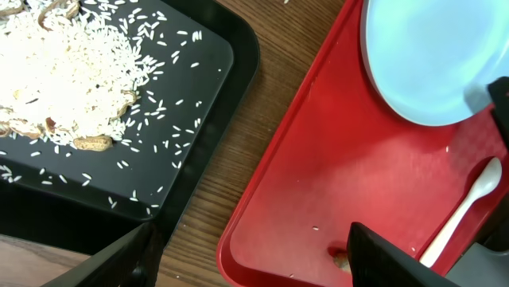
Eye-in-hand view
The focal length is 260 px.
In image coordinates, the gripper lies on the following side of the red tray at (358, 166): left.
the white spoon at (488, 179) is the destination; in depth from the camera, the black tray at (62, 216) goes farther
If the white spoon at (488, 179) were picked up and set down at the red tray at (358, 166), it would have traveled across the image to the left.
